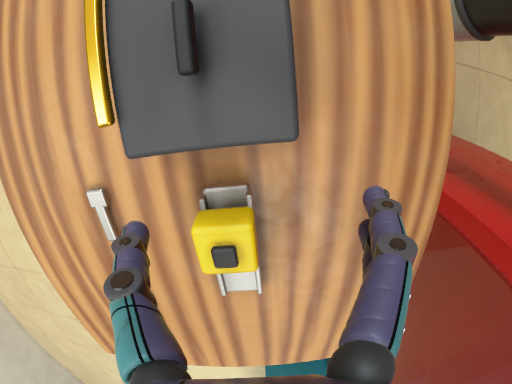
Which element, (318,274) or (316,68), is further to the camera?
(318,274)

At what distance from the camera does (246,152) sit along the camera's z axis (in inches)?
8.70

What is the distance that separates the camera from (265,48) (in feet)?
0.405

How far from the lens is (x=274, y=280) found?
11.43 inches

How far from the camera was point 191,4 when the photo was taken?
9.9 cm

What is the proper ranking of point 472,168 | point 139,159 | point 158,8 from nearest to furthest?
point 158,8 < point 139,159 < point 472,168

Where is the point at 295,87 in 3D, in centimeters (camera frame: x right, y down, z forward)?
(2.4, -6.3, 13.5)

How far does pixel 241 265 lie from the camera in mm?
194

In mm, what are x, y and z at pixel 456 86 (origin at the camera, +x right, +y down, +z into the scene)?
(1031, -542, 864)

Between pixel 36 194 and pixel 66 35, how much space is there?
0.208m

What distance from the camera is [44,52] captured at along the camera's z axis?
162mm

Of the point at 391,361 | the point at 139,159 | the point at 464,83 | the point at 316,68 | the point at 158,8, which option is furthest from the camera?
the point at 464,83

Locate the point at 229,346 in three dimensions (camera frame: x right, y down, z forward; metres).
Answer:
(-0.046, 0.270, 0.363)

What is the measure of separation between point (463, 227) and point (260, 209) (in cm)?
46.4

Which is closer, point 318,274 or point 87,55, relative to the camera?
point 87,55

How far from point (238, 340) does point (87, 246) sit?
27.8cm

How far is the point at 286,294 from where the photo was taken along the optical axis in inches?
11.92

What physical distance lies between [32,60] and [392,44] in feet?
1.262

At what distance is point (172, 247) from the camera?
26.7 centimetres

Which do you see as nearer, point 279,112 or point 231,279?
point 279,112

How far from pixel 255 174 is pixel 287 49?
127 millimetres

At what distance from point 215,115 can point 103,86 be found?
0.076 meters

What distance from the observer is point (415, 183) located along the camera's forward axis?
0.777 feet
